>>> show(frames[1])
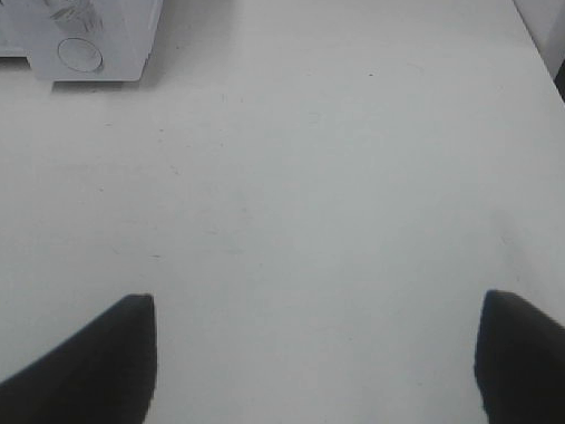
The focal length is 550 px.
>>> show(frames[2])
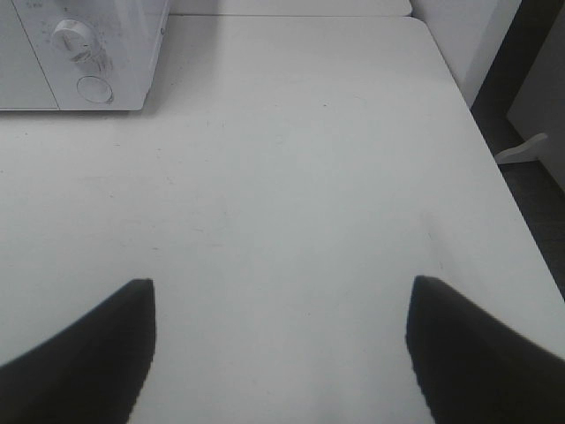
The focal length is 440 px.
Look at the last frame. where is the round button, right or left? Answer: left
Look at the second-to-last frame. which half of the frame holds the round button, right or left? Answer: left
